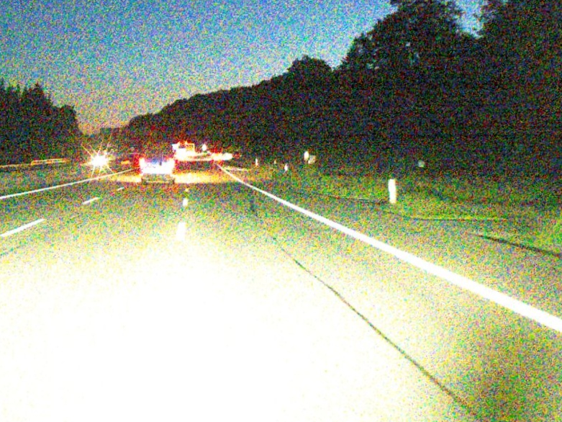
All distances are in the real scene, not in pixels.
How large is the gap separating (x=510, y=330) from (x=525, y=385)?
268 centimetres

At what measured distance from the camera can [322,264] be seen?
59.9ft

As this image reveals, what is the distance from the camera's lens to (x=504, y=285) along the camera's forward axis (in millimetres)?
15671

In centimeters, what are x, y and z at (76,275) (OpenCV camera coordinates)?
(-281, 85, 1589)

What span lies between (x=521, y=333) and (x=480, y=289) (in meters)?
3.99

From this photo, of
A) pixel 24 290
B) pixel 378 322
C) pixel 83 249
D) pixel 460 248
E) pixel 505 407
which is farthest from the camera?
pixel 460 248

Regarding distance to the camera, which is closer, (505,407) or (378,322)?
(505,407)

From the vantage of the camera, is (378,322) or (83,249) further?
(83,249)

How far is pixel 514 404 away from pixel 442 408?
0.53 m

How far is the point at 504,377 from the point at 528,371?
0.36m

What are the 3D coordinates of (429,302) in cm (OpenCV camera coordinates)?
(169, 100, 1358)

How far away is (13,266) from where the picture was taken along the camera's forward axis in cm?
1682

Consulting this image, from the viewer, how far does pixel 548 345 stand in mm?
10499

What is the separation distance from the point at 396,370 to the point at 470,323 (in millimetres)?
2896

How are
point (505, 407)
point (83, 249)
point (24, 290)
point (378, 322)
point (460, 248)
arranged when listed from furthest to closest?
point (460, 248)
point (83, 249)
point (24, 290)
point (378, 322)
point (505, 407)

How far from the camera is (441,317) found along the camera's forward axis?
40.8 feet

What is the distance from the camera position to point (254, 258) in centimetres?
1927

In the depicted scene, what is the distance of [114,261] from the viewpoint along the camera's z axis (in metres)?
18.2

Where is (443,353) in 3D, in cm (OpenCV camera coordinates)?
(134, 113, 985)

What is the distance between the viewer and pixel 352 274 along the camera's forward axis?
16.8 m

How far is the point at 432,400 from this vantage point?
26.1ft

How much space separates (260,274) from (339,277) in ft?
3.80

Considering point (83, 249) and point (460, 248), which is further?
point (460, 248)
